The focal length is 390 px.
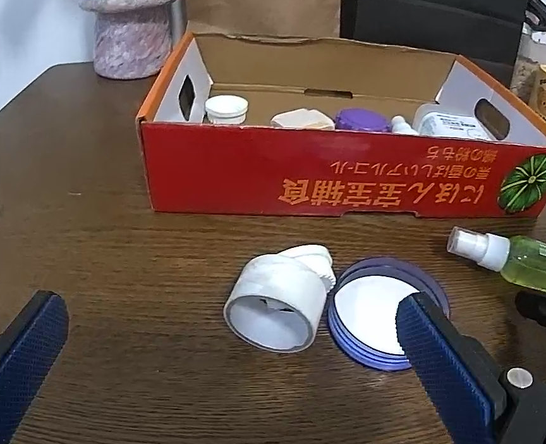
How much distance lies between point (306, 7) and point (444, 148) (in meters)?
0.302

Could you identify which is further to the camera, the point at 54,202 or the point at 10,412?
the point at 54,202

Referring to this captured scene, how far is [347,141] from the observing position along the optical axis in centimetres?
22.4

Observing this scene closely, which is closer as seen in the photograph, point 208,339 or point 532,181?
point 208,339

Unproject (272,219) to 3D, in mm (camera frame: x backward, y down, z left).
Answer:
(-263, -2, 1)

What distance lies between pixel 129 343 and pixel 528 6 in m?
0.612

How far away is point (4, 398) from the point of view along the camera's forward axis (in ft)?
0.206

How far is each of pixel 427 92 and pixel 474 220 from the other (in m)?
0.228

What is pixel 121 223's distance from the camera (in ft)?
0.813

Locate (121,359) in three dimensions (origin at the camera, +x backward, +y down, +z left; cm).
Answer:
(-17.4, 7.0, 7.3)

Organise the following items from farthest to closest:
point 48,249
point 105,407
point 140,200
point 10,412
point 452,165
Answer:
point 140,200, point 452,165, point 48,249, point 105,407, point 10,412

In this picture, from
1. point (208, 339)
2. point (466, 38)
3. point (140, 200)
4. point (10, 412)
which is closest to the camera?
point (10, 412)

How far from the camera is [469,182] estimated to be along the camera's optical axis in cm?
25.4

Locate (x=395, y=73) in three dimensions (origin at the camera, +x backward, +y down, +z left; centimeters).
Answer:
(-42.1, -17.1, -14.8)

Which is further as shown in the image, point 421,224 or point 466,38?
point 466,38

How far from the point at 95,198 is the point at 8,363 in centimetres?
21.7

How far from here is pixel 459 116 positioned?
31.9 centimetres

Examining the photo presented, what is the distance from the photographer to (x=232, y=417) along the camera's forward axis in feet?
0.524

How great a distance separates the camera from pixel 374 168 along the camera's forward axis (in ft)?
0.789

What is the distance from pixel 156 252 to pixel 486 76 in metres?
0.371

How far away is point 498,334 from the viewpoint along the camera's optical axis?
199mm

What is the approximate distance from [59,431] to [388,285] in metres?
0.192

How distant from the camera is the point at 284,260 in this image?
0.580ft
